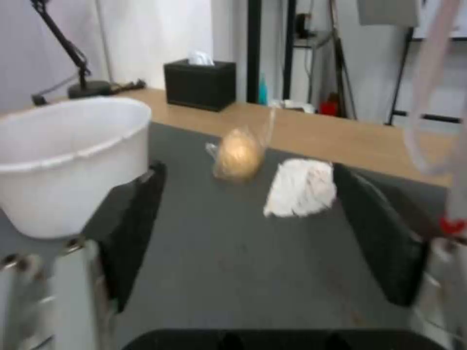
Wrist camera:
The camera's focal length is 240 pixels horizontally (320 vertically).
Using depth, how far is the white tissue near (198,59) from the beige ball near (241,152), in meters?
Best guess: 0.438 m.
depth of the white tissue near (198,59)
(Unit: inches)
Its depth is about 29.5 in.
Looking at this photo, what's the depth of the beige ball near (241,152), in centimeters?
Maybe 40.5 cm.
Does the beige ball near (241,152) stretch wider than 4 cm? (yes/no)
yes
